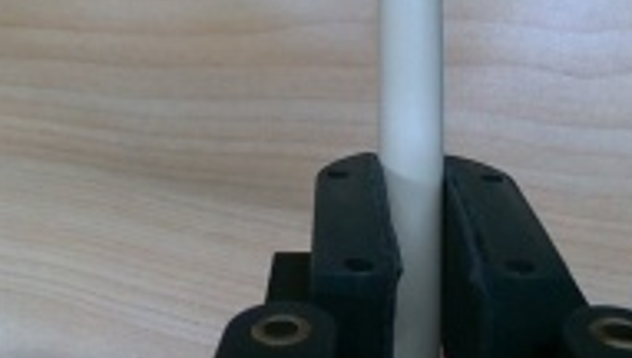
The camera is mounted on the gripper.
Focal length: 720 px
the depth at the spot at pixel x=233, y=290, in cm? Approximately 21.8 centimetres.
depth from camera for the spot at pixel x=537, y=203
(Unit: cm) Approximately 21.6 centimetres.
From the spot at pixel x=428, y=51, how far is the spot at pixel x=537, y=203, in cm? Approximately 13.8 centimetres.
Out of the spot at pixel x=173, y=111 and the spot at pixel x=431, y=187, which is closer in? The spot at pixel x=431, y=187.
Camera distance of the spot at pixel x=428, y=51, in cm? Approximately 9.1 centimetres.
